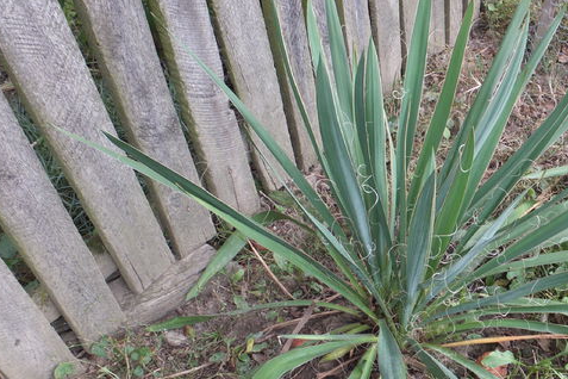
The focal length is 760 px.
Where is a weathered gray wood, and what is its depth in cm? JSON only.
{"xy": [163, 290], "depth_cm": 114.7}
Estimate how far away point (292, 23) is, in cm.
117.3
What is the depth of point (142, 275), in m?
1.106
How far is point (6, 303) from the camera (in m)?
0.946
